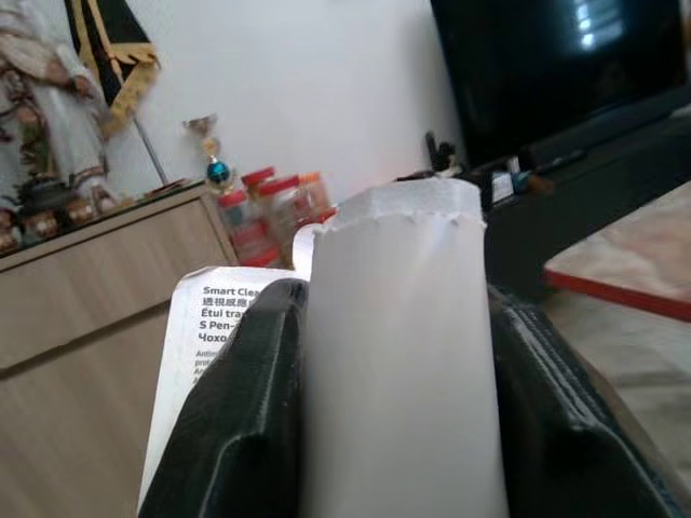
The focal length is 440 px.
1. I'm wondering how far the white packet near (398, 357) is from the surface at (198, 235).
75.5 centimetres
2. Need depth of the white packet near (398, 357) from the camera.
6.3 centimetres
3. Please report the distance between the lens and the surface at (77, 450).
77.5 centimetres
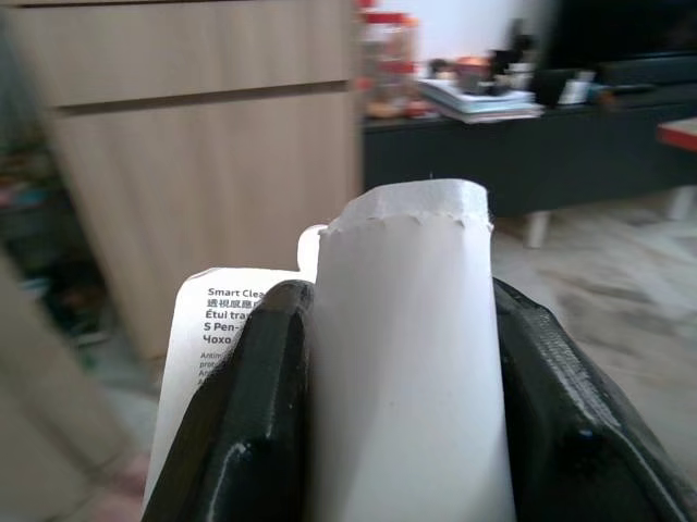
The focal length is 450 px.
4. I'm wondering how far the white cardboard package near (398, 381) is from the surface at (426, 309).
1.1 centimetres
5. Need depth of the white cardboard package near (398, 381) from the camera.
6.2 centimetres
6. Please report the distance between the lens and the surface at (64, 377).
76.4 centimetres
